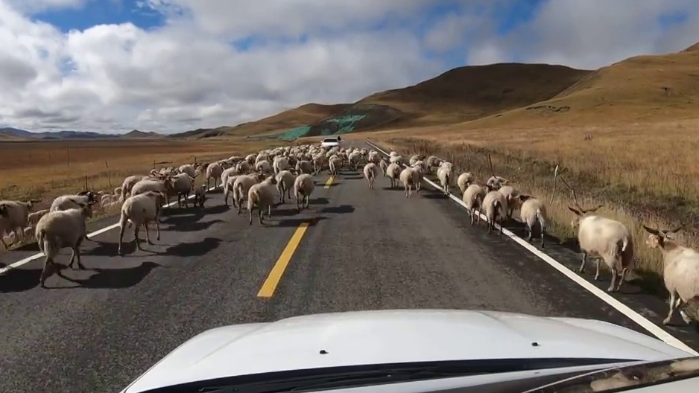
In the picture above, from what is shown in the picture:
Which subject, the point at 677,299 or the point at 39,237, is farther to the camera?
the point at 39,237

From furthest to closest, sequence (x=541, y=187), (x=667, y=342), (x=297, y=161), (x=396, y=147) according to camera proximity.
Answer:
1. (x=396, y=147)
2. (x=297, y=161)
3. (x=541, y=187)
4. (x=667, y=342)

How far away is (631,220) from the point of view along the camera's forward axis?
10452 millimetres

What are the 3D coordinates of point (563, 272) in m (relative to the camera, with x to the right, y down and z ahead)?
(2.84, 1.01, 7.69)

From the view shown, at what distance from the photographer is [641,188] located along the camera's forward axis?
15.5 metres

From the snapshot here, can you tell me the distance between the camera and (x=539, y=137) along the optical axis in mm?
51960

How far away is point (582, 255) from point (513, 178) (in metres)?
11.7

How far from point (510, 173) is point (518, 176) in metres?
0.95

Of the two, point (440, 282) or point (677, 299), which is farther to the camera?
point (440, 282)

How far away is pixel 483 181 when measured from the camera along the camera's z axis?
1735 centimetres

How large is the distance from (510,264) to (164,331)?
15.7 feet

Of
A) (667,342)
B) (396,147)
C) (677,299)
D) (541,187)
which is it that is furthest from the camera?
(396,147)

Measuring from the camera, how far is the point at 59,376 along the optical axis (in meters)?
4.77

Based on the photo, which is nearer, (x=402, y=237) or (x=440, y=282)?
(x=440, y=282)

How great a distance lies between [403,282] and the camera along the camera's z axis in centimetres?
743

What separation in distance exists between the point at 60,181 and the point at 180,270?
27.0m

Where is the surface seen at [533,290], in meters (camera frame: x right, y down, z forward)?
(2.17, 1.11, 6.81)

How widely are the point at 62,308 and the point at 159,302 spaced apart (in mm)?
1032

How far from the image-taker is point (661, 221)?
442 inches

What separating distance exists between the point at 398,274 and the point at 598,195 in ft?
32.6

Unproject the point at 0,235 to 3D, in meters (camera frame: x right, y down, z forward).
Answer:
(-6.20, 0.68, 10.86)

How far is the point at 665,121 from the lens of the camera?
73320mm

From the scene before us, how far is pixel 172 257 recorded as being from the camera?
373 inches
